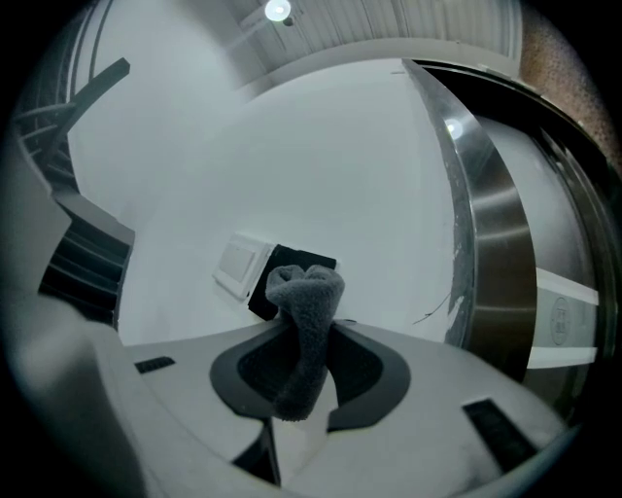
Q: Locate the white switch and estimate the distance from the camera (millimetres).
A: x=239, y=265, 175 mm
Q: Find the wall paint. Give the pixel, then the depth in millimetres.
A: x=432, y=303, 89 mm
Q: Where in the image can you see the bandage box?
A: This image doesn't seem to have a bandage box in it.
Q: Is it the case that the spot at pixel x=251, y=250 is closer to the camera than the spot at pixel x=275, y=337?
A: no
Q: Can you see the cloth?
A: yes
